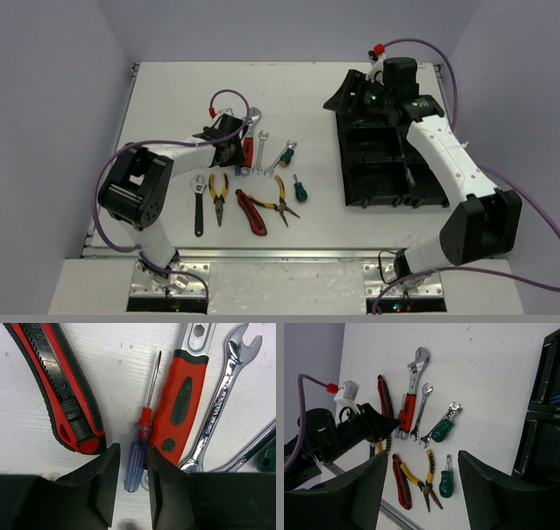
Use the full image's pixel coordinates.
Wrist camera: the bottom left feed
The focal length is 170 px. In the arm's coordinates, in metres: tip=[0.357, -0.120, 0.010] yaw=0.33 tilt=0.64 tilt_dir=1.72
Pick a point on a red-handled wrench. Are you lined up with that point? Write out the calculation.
Red-handled wrench: at (178, 405)
Going straight down, the gripper lands at: (132, 447)
Error right in the picture ≈ 0.039 m
Error up in the picture ≈ 0.037 m
Picture right, in the arm's axes = (cos(yaw), sin(yaw)) = (cos(0.33), sin(0.33)) = (0.946, 0.324)
Picture up, in the arm's axes = (-sin(yaw), cos(yaw)) = (-0.324, 0.946)
Move = error right × picture right + error up × picture up = 0.039 × (0.946, 0.324) + 0.037 × (-0.324, 0.946) = (0.025, 0.048) m
Target = tip + move = (0.357, -0.120) + (0.025, 0.048) = (0.382, -0.072) m
Distance to move = √(0.025² + 0.048²) = 0.054 m
Lined up (within 0.02 m)? 0.054 ≥ 0.02, so no
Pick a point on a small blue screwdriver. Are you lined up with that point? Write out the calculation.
Small blue screwdriver: at (137, 452)
Going straight down, the gripper lands at: (132, 447)
Error right in the picture ≈ 0.004 m
Error up in the picture ≈ -0.004 m
Picture right, in the arm's axes = (cos(yaw), sin(yaw)) = (cos(0.33), sin(0.33)) = (0.946, 0.324)
Picture up, in the arm's axes = (-sin(yaw), cos(yaw)) = (-0.324, 0.946)
Move = error right × picture right + error up × picture up = 0.004 × (0.946, 0.324) + (-0.004) × (-0.324, 0.946) = (0.005, -0.002) m
Target = tip + move = (0.357, -0.120) + (0.005, -0.002) = (0.362, -0.122) m
Distance to move = √(0.005² + (-0.002)²) = 0.005 m
Lined up (within 0.02 m)? 0.005 < 0.02, so yes
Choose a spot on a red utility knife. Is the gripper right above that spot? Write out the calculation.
Red utility knife: at (60, 387)
Going straight down, the gripper lands at: (132, 447)
Error right in the picture ≈ -0.054 m
Error up in the picture ≈ 0.052 m
Picture right, in the arm's axes = (cos(yaw), sin(yaw)) = (cos(0.33), sin(0.33)) = (0.946, 0.324)
Picture up, in the arm's axes = (-sin(yaw), cos(yaw)) = (-0.324, 0.946)
Move = error right × picture right + error up × picture up = -0.054 × (0.946, 0.324) + 0.052 × (-0.324, 0.946) = (-0.068, 0.032) m
Target = tip + move = (0.357, -0.120) + (-0.068, 0.032) = (0.289, -0.088) m
Distance to move = √((-0.068)² + 0.032²) = 0.075 m
Lined up (within 0.02 m)? 0.075 ≥ 0.02, so no
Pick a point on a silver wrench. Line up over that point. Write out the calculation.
Silver wrench: at (219, 405)
Going straight down, the gripper lands at: (132, 447)
Error right in the picture ≈ 0.083 m
Error up in the picture ≈ 0.035 m
Picture right, in the arm's axes = (cos(yaw), sin(yaw)) = (cos(0.33), sin(0.33)) = (0.946, 0.324)
Picture up, in the arm's axes = (-sin(yaw), cos(yaw)) = (-0.324, 0.946)
Move = error right × picture right + error up × picture up = 0.083 × (0.946, 0.324) + 0.035 × (-0.324, 0.946) = (0.067, 0.060) m
Target = tip + move = (0.357, -0.120) + (0.067, 0.060) = (0.424, -0.060) m
Distance to move = √(0.067² + 0.060²) = 0.090 m
Lined up to begin with (within 0.02 m)? 0.090 ≥ 0.02, so no
